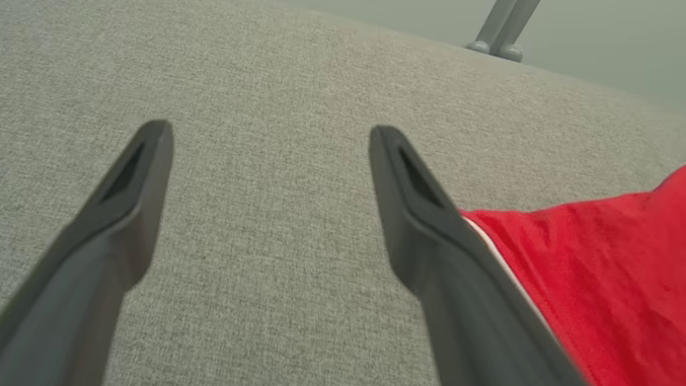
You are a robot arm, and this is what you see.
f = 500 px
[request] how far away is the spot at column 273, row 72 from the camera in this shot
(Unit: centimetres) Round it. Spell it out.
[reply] Thirty-three centimetres
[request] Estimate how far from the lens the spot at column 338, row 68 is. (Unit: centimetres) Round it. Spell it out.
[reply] Thirty-six centimetres
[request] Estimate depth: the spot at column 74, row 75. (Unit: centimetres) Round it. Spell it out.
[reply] Twenty-seven centimetres
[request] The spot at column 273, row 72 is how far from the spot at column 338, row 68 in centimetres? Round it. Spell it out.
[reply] Five centimetres
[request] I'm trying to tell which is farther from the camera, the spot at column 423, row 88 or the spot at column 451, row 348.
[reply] The spot at column 423, row 88
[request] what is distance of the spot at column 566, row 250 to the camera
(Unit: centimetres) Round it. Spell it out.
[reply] Twenty-seven centimetres
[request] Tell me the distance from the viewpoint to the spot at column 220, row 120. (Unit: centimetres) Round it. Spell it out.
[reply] Twenty-eight centimetres
